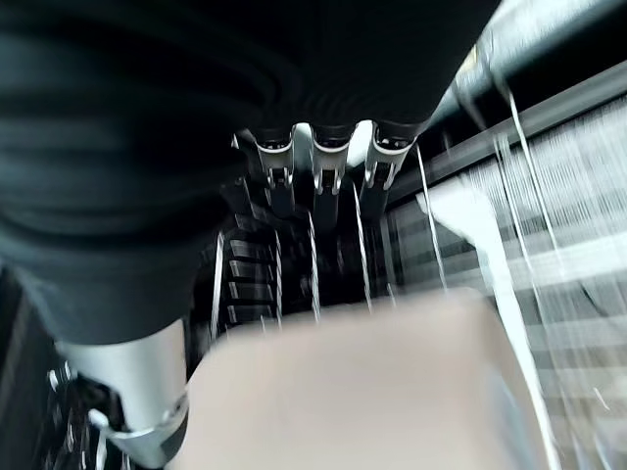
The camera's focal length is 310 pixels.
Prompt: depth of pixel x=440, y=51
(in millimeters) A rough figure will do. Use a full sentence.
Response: From the lens, pixel x=440, y=51 is about 65mm away.

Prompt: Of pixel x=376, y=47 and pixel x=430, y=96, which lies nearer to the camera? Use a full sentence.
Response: Depth-wise, of pixel x=376, y=47 and pixel x=430, y=96, the nearer is pixel x=376, y=47.

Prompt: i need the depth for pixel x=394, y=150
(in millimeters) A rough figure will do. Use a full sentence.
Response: From the look of it, pixel x=394, y=150 is 121mm from the camera.

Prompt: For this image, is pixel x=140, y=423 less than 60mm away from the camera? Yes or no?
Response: no

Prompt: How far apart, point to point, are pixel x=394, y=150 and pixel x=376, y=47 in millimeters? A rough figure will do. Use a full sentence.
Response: The distance separating pixel x=394, y=150 and pixel x=376, y=47 is roughly 64mm.

